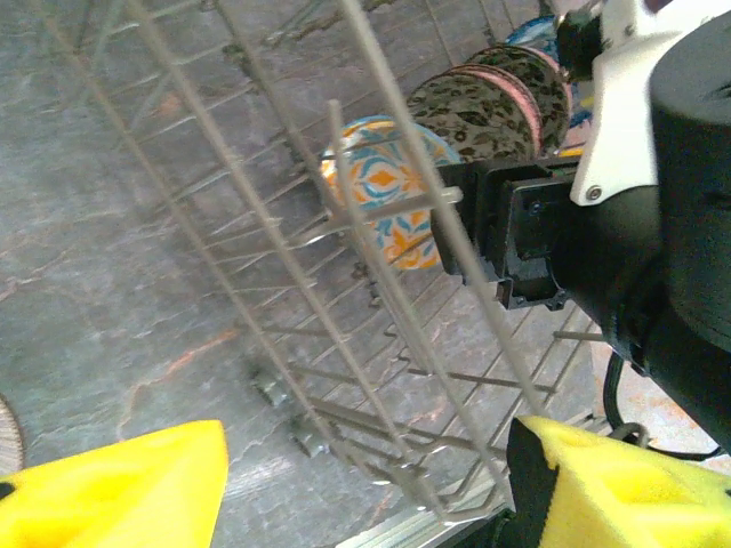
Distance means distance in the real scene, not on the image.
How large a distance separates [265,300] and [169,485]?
279 millimetres

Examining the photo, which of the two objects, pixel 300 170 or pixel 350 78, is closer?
pixel 300 170

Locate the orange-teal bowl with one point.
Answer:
(383, 194)

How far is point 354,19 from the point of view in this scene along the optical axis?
10.9cm

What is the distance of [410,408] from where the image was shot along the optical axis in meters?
0.43

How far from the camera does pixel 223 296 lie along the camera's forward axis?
0.33m

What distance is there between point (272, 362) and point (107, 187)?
6.57 inches

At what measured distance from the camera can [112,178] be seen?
0.949ft

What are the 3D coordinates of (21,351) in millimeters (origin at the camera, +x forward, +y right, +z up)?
(255, -194, -44)

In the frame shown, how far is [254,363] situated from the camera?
0.34 metres

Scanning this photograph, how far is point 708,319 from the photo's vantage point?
0.335 feet

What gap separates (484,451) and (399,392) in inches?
9.49

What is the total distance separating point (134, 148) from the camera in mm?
297

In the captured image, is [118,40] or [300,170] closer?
[118,40]

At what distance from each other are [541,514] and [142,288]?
0.928 feet

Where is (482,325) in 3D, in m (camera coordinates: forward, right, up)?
(0.505, 0.138, -0.057)

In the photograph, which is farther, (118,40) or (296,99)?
(296,99)

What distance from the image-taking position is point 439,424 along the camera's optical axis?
454mm
